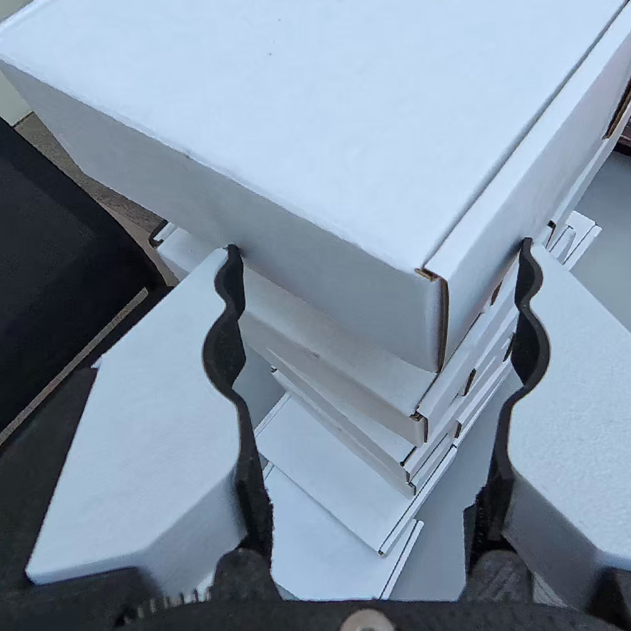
So how far away from us is the spot at (18, 513) in this picture, in centimeters? Number only.
7
Need depth of the spot at (467, 379) from the camera. [centimeters] Number only.
22
Report the depth value at the spot at (139, 250). [centimeters] Number only.
88
How far away does the spot at (109, 260) sit from the point where this was shot, in centimeters? Number only.
83
At what distance from the camera does the spot at (103, 405) appear, in centimeters? Number only.
9
The spot at (467, 379) to the spot at (139, 250), how far, in centimeters? Number only.
76
